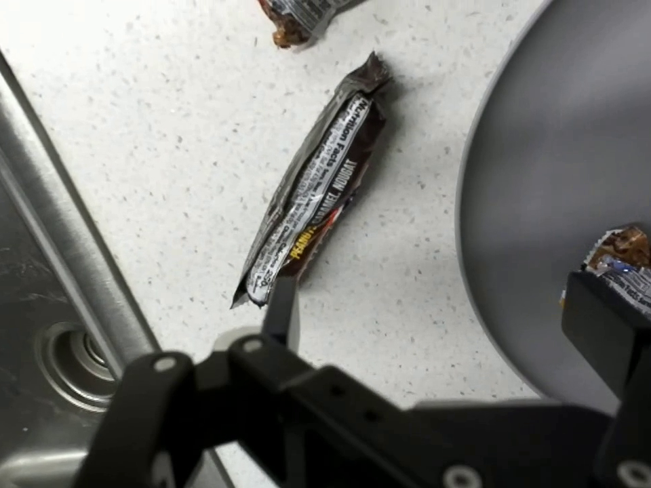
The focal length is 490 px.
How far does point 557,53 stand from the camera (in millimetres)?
193

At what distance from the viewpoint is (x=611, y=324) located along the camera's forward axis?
129 millimetres

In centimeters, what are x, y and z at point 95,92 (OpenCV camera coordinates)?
(-11.7, -7.7, 25.5)

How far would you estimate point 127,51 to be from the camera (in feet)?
0.793

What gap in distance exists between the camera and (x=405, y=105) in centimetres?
22.2

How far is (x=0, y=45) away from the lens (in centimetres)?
25.6

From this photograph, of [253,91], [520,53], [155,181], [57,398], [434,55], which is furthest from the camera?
[57,398]

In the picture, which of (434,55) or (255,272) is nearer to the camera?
(434,55)

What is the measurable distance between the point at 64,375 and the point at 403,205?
0.486 m

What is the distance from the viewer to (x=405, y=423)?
80 mm

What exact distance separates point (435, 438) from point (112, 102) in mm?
241

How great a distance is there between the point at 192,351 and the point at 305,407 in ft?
0.795

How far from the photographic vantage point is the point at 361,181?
242 millimetres

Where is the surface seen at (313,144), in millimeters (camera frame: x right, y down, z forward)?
(-5, -43, 212)

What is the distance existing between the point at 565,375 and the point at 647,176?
105 millimetres

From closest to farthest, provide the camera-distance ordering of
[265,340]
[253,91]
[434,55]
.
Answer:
[265,340]
[434,55]
[253,91]

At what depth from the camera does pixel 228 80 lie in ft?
0.775

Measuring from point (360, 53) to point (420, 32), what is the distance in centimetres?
2.7

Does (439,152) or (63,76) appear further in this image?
(63,76)

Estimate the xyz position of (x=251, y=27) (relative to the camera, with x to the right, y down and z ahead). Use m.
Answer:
(-0.033, -0.098, 0.224)

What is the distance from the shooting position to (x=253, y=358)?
10.9 cm

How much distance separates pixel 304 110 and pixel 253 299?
9.6cm
